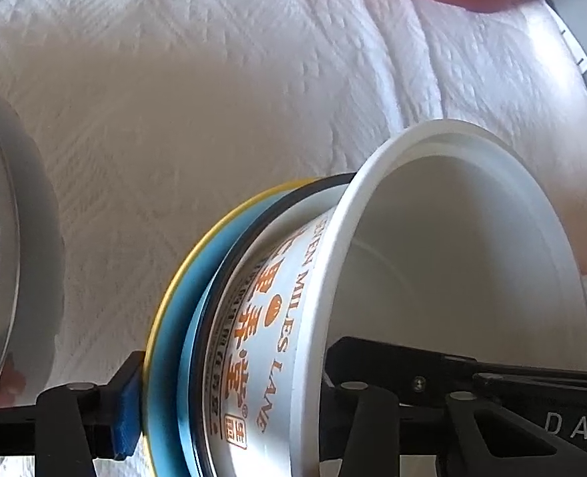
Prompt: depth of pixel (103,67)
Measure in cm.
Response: About 21.6 cm.

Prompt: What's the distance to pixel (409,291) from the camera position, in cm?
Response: About 18.1 cm.

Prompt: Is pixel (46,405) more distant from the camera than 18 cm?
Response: No.

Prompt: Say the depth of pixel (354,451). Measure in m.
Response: About 0.075 m.

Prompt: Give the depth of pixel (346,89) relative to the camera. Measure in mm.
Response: About 287 mm.

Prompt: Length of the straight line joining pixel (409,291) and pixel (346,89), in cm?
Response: About 15.1 cm.

